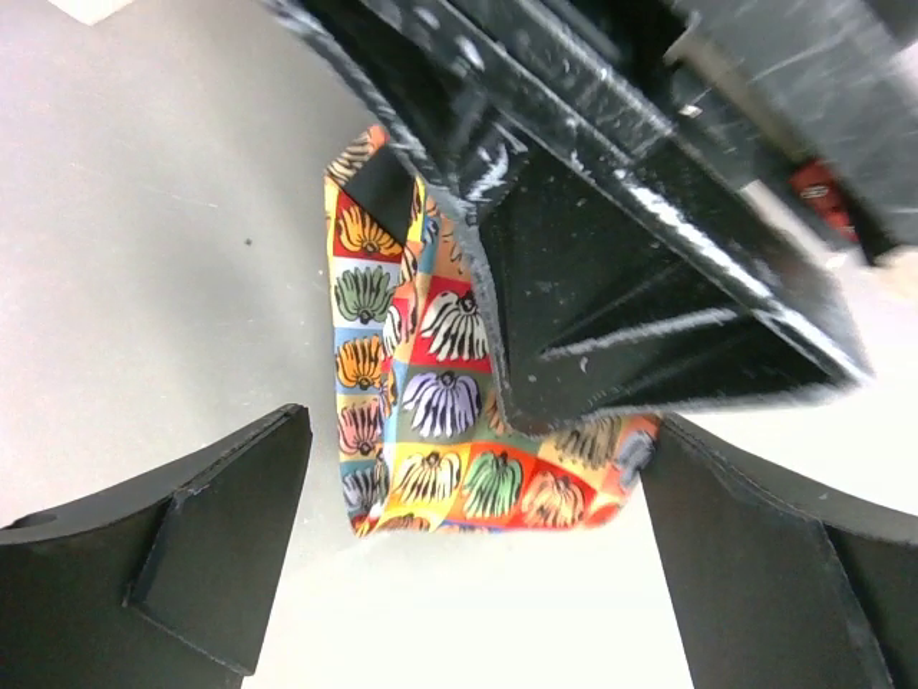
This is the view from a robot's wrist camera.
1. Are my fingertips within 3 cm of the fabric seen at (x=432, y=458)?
Yep
